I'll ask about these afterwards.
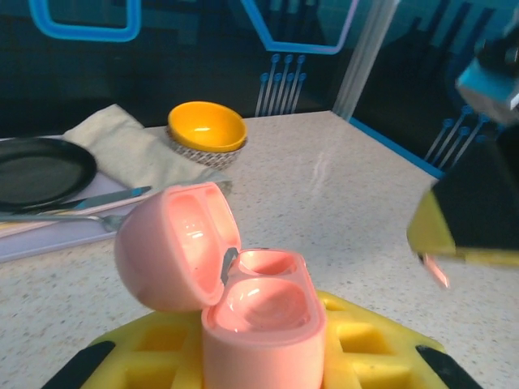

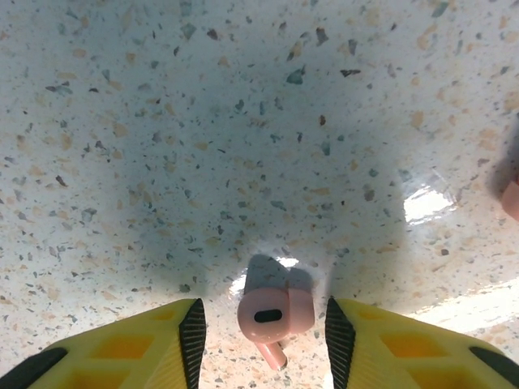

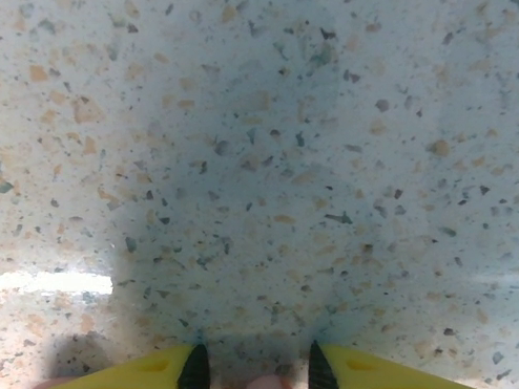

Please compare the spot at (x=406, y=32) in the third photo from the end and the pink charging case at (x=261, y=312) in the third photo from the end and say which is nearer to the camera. The pink charging case at (x=261, y=312) in the third photo from the end, it seems.
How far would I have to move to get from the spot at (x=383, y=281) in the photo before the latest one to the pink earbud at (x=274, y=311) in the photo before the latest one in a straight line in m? Approximately 0.033 m.
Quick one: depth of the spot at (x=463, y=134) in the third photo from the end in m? It's roughly 0.651 m from the lens.
